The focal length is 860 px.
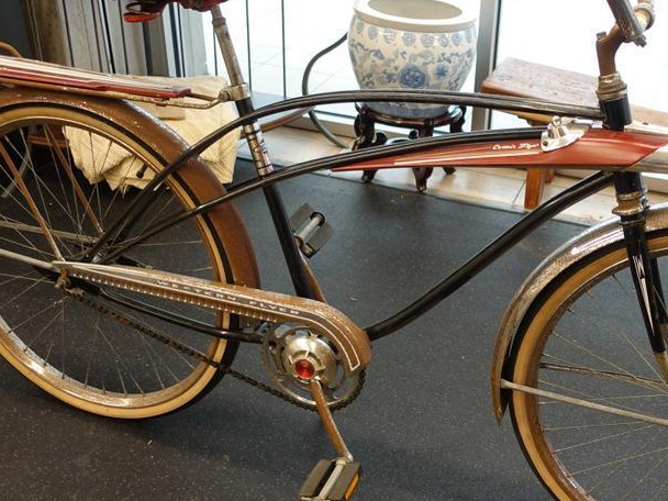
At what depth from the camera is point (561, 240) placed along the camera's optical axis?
2362 mm

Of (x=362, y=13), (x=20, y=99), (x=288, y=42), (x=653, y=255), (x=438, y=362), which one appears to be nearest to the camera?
(x=653, y=255)

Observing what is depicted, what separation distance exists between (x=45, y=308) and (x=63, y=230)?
361 mm

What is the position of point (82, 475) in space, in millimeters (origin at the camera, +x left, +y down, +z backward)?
(468, 422, -1681)

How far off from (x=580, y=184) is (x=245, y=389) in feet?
3.11

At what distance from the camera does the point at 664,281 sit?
2202mm

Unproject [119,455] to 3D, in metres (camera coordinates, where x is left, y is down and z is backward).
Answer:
(0.41, 0.40, -1.73)

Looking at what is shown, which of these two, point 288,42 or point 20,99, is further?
point 288,42

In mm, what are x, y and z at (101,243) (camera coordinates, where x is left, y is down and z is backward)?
(415, -13, -1606)

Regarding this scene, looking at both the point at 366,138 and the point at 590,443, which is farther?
the point at 366,138

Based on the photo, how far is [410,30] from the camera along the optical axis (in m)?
2.36

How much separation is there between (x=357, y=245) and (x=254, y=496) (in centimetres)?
90

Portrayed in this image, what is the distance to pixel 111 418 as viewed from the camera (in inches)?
71.0

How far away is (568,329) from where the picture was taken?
2.00 metres

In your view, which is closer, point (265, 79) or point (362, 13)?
point (362, 13)

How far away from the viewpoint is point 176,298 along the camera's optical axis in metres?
1.54

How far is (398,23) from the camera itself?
7.77 ft

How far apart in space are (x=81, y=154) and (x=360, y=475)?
1.24 m

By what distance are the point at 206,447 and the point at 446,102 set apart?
868 mm

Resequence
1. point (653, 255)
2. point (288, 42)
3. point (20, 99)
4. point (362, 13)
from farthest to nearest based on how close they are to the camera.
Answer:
point (288, 42) → point (362, 13) → point (20, 99) → point (653, 255)

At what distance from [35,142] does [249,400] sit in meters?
1.20

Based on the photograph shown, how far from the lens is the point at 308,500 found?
4.73 feet

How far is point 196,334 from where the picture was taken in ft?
6.74
